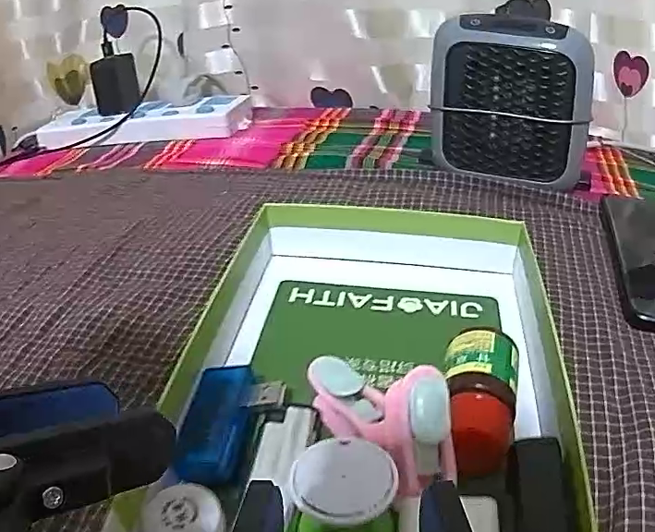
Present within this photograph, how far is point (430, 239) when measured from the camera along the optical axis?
0.32m

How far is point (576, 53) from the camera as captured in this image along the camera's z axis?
349 millimetres

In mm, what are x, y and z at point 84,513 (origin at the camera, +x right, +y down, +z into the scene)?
(-96, 93, 192)

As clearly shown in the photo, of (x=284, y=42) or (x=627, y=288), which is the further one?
(x=284, y=42)

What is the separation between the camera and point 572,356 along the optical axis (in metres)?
0.26

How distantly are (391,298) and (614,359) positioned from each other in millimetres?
120

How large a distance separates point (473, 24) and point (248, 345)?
10.74 inches

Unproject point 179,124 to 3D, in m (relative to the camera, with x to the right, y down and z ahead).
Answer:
(-0.151, -0.149, 0.563)

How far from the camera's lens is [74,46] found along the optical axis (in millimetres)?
660

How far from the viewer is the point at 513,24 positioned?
1.187 ft

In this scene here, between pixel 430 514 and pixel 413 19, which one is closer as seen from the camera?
pixel 430 514

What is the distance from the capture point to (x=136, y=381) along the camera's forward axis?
255 mm

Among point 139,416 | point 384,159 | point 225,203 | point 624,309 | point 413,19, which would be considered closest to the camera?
point 139,416

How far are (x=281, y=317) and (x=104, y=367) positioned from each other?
93mm

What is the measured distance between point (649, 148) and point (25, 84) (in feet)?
2.50

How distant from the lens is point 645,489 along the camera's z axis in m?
0.18

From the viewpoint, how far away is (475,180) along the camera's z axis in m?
0.41

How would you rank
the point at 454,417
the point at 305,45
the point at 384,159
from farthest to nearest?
the point at 305,45
the point at 384,159
the point at 454,417

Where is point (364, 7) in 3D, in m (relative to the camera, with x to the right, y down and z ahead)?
(0.036, -0.270, 0.547)

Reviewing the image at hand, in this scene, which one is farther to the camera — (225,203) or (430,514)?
(225,203)

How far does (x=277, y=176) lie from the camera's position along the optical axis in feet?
1.49

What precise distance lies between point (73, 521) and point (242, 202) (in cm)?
27.4

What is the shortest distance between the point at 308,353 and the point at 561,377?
0.12 metres
